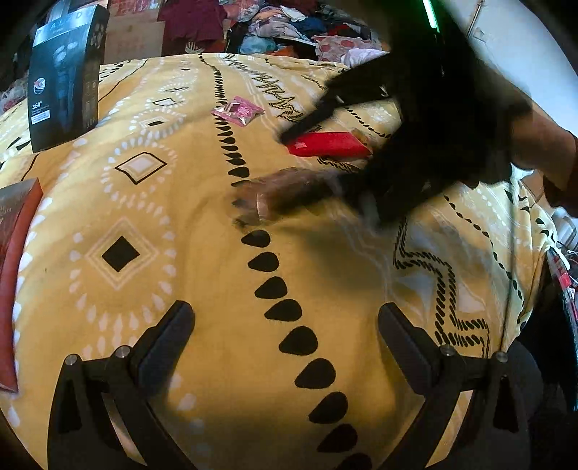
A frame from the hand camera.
distance camera to pixel [180, 278]: 10.5 cm
pixel [231, 317] camera distance: 10.0 cm
measured depth of pixel [465, 224]: 25.1 cm
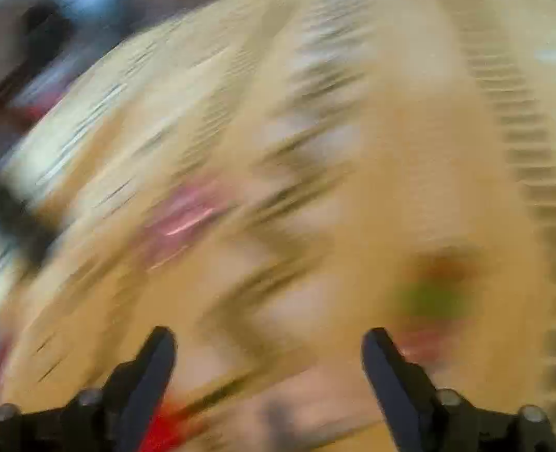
distance camera to pixel [284, 424]: 14.5 cm
pixel [38, 112] camera distance: 149.8 cm
measured depth of pixel [32, 392]: 21.9 cm
